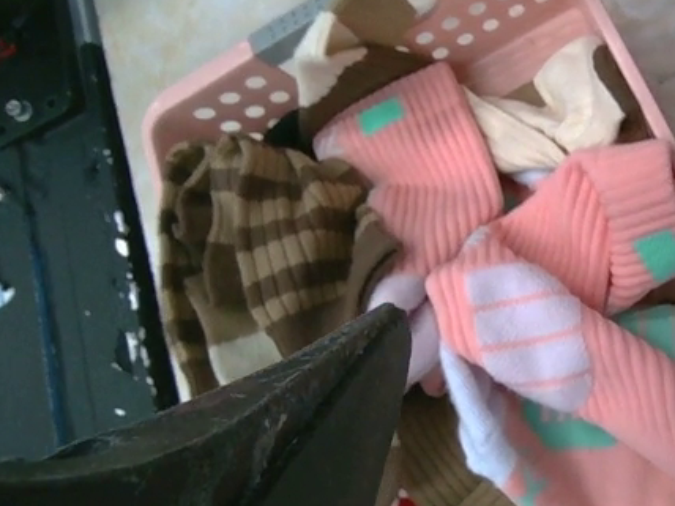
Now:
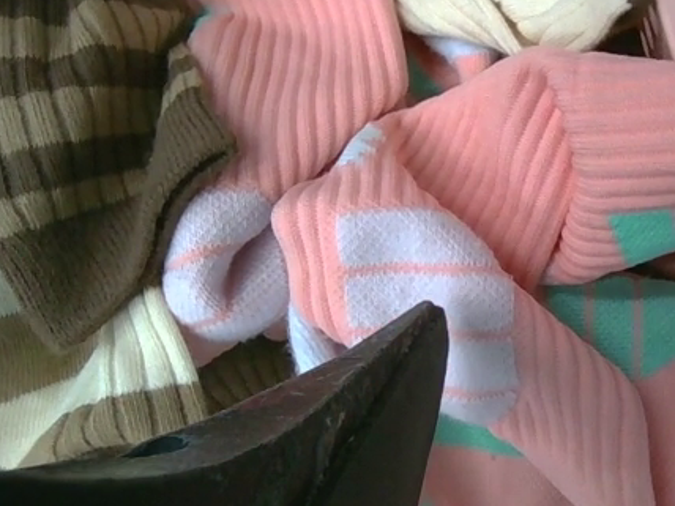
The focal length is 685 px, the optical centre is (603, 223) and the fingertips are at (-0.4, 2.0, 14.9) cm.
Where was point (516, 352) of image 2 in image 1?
[587, 343]
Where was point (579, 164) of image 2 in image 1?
[608, 212]
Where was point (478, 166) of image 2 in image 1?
[552, 238]
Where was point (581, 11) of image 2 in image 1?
[600, 127]
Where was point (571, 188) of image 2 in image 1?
[608, 233]
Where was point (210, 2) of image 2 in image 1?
[377, 179]
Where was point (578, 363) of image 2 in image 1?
[629, 346]
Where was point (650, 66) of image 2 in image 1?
[641, 144]
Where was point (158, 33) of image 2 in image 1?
[349, 199]
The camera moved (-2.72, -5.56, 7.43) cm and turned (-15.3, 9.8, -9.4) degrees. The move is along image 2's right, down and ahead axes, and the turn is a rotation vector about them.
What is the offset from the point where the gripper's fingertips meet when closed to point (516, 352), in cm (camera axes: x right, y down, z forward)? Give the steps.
Same point in image 1: (587, 343)
Lens distortion: small
Without the rotation = (587, 343) rotated by (15.3, -9.8, 9.4) degrees = (464, 146)
Shift in y = 146 − 352 = -206 px
Pixels from centre = 146 − 223 = -77 px
Depth = (focal length × move down − pixels from centre × move ahead) ÷ shift = (685 × (-5.56) − (-77) × 7.43) ÷ (-206) = (-3808.6 − (-572.11)) ÷ (-206) = -3236.49 ÷ (-206) = 15.7 cm
Right of the camera = (x − centre x) × depth ÷ focal length = (516 − 603) × 15.7 ÷ 685 = -2.0 cm
Down from the camera = (y − centre y) × depth ÷ focal length = (352 − 223) × 15.7 ÷ 685 = 3.0 cm
Offset = (right, down, depth) − fingertips = (-2.0, 3.0, 15.7) − (-0.4, 2.0, 14.9) = (-1.6, 1.0, 0.8) cm
Is that point where the fingertips would close? maybe
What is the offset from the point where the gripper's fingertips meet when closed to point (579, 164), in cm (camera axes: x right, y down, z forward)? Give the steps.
Same point in image 1: (608, 212)
Lens distortion: small
Without the rotation = (608, 212) rotated by (15.3, -9.8, 9.4) degrees = (505, 14)
Shift in y = 14 − 164 = -150 px
Pixels from centre = 14 − 223 = -209 px
Depth = (focal length × move down − pixels from centre × move ahead) ÷ shift = (685 × (-5.56) − (-209) × 7.43) ÷ (-150) = (-3808.6 − (-1552.87)) ÷ (-150) = -2255.73 ÷ (-150) = 15.0 cm
Right of the camera = (x − centre x) × depth ÷ focal length = (579 − 603) × 15.0 ÷ 685 = -0.5 cm
Down from the camera = (y − centre y) × depth ÷ focal length = (164 − 223) × 15.0 ÷ 685 = -1.3 cm
Offset = (right, down, depth) − fingertips = (-0.5, -1.3, 15.0) − (-0.4, 2.0, 14.9) = (-0.1, -3.3, 0.1) cm
Is that point where the fingertips would close? no
